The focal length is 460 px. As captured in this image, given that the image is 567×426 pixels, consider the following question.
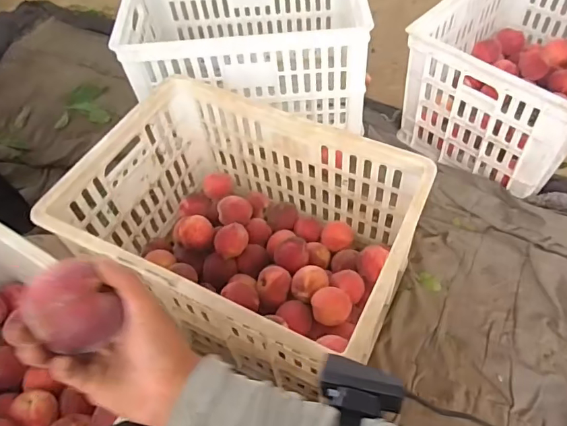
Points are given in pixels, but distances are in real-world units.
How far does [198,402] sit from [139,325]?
0.07 meters

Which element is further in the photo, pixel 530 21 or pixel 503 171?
pixel 530 21

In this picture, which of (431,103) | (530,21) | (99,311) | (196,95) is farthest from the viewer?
(530,21)

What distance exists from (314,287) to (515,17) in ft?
3.04

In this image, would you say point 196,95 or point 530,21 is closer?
point 196,95

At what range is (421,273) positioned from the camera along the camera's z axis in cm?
89.3

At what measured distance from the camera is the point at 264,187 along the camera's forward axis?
96.9cm

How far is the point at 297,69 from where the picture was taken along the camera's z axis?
94.9 cm

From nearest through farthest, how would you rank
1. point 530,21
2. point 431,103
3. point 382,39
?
point 431,103 < point 530,21 < point 382,39

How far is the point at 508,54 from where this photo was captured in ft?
3.67

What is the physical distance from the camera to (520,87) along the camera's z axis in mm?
771

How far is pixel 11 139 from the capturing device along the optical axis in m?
1.18

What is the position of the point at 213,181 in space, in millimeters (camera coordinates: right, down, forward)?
(-140, -68, 977)

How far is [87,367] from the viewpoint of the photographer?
0.39 m

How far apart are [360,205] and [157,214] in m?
0.40

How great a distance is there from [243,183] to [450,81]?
472 mm

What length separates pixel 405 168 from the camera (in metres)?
0.71

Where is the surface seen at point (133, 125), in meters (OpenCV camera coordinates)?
(-0.244, -0.148, 0.790)

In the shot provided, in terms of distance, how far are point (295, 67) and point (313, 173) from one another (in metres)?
0.26

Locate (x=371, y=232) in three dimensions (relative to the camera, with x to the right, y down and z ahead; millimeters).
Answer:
(179, 36, 903)

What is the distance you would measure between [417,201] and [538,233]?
398mm

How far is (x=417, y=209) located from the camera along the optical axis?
65.4 centimetres

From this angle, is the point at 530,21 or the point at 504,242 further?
the point at 530,21
